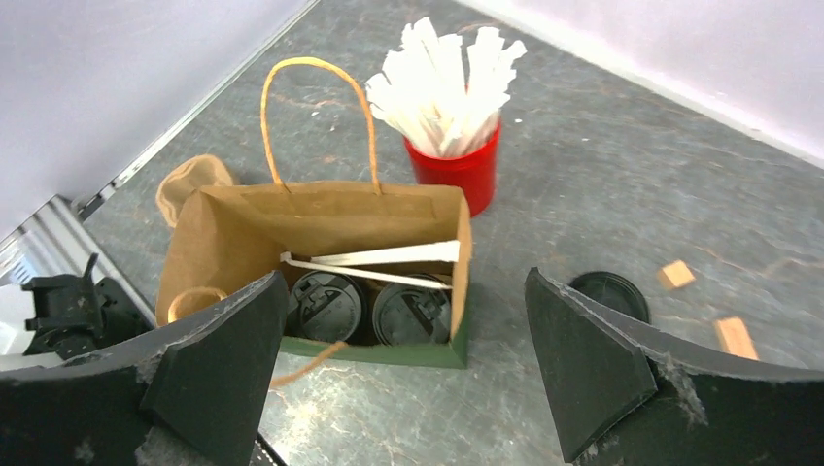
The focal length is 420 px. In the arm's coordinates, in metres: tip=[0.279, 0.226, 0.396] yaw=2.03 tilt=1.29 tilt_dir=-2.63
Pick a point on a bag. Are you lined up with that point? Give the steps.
Bag: at (244, 223)
Going straight down, the gripper lands at: (460, 374)
Error right in the image: about -0.180 m
Error up in the image: about 0.115 m
Image right, in the arm's axes = (cos(yaw), sin(yaw)) = (cos(2.03), sin(2.03)) = (-0.443, 0.896)
Image up, in the arm's axes = (-sin(yaw), cos(yaw)) = (-0.896, -0.443)
Move = error right * image right + error up * image up = -0.180 * (-0.443, 0.896) + 0.115 * (-0.896, -0.443) = (-0.023, -0.212) m
Goal = tip + move = (0.279, 0.226) + (-0.023, -0.212) = (0.256, 0.014) m
Distance to move = sqrt((-0.023)^2 + (-0.212)^2) = 0.213 m
Lined up (within 0.02 m)? 0.213 >= 0.02, so no
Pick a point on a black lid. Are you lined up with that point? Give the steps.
Black lid: at (604, 286)
Going straight down, the gripper lands at: (460, 374)
Error right in the image: about 0.166 m
Error up in the image: about 0.087 m
Image right, in the arm's axes = (cos(yaw), sin(yaw)) = (cos(2.03), sin(2.03)) = (-0.443, 0.896)
Image up, in the arm's axes = (-sin(yaw), cos(yaw)) = (-0.896, -0.443)
Move = error right * image right + error up * image up = 0.166 * (-0.443, 0.896) + 0.087 * (-0.896, -0.443) = (-0.151, 0.110) m
Goal = tip + move = (0.279, 0.226) + (-0.151, 0.110) = (0.128, 0.336) m
Distance to move = sqrt((-0.151)^2 + 0.110^2) = 0.187 m
Lined up (within 0.02 m)? 0.187 >= 0.02, so no
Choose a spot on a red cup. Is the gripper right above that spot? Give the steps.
Red cup: at (464, 172)
Going straight down, the gripper lands at: (460, 374)
Error right in the image: about 0.020 m
Error up in the image: about 0.202 m
Image right, in the arm's axes = (cos(yaw), sin(yaw)) = (cos(2.03), sin(2.03)) = (-0.443, 0.896)
Image up, in the arm's axes = (-sin(yaw), cos(yaw)) = (-0.896, -0.443)
Move = error right * image right + error up * image up = 0.020 * (-0.443, 0.896) + 0.202 * (-0.896, -0.443) = (-0.190, -0.072) m
Goal = tip + move = (0.279, 0.226) + (-0.190, -0.072) = (0.089, 0.154) m
Distance to move = sqrt((-0.190)^2 + (-0.072)^2) = 0.203 m
Lined up (within 0.02 m)? 0.203 >= 0.02, so no
